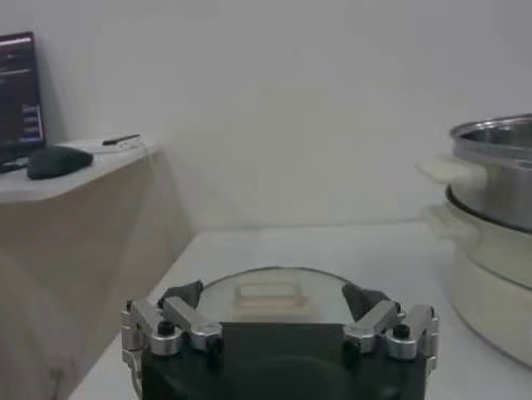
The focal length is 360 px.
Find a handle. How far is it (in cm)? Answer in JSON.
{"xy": [445, 170], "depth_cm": 35.7}
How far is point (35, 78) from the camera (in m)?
0.77
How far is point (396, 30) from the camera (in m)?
0.64
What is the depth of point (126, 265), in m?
0.89
